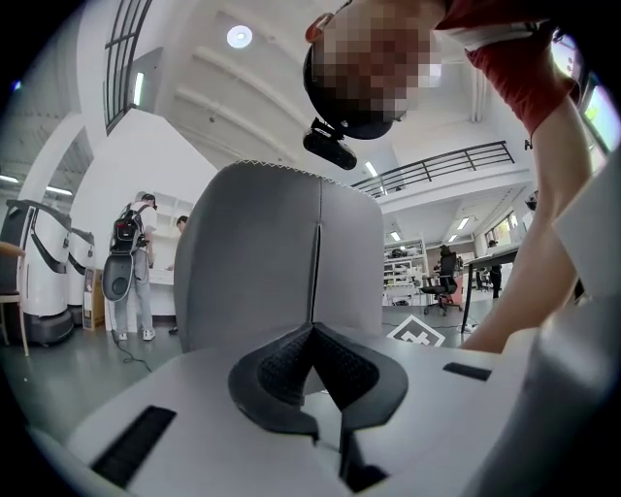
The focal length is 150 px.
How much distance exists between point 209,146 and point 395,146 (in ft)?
21.440

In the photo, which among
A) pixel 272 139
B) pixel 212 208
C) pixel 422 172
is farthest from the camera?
pixel 272 139

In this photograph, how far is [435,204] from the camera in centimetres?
274.1

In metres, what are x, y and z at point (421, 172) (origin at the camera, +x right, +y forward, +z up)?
(2.901, 2.991, 2.034)

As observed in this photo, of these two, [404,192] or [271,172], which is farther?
[404,192]

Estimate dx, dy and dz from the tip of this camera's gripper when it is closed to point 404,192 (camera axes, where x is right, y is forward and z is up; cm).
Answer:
(223.8, 289.4, 143.3)

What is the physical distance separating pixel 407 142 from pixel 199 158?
5.408 m

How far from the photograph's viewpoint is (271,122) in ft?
12.824

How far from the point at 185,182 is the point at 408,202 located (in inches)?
179.76

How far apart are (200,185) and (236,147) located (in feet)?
12.345

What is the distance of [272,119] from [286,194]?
570.3 cm

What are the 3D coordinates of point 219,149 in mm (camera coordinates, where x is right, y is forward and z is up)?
(-3474, 4498, 3904)

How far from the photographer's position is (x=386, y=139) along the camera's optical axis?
11.765 ft

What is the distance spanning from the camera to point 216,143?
4189 millimetres

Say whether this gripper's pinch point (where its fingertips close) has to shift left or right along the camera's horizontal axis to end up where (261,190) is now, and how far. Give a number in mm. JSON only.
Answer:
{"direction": "left", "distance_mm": 68}

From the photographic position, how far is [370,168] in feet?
15.822

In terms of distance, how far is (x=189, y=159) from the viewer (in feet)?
6.465

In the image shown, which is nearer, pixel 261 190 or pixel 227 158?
pixel 261 190

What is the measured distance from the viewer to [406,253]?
3044 mm

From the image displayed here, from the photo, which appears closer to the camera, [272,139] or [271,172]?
[271,172]

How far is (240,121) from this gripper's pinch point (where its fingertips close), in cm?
591.9

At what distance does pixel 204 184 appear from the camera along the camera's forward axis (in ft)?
7.153

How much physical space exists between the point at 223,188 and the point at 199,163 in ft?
10.460

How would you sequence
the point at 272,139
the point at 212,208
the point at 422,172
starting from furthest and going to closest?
1. the point at 272,139
2. the point at 422,172
3. the point at 212,208

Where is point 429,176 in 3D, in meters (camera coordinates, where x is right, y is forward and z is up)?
(2.835, 2.683, 1.767)

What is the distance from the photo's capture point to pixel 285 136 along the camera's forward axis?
14.663 ft
